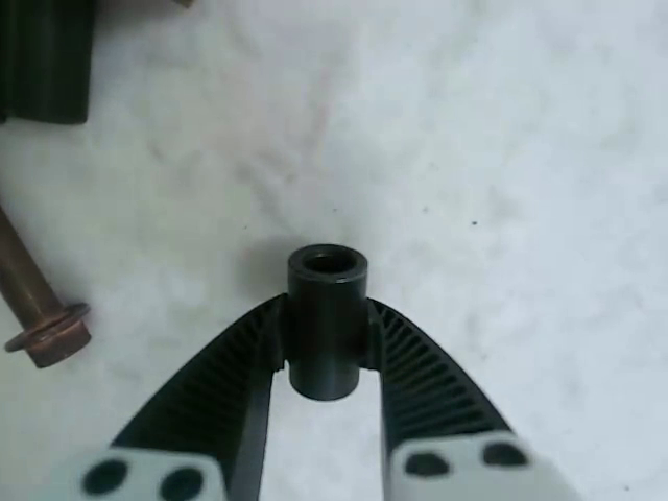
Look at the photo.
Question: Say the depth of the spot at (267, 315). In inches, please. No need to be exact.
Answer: Approximately 5 inches

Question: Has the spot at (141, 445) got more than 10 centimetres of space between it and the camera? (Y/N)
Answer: N

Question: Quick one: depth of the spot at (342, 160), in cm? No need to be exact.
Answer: Approximately 12 centimetres

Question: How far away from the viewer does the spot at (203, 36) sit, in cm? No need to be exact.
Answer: Approximately 11 centimetres

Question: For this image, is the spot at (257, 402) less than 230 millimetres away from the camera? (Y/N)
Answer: Y

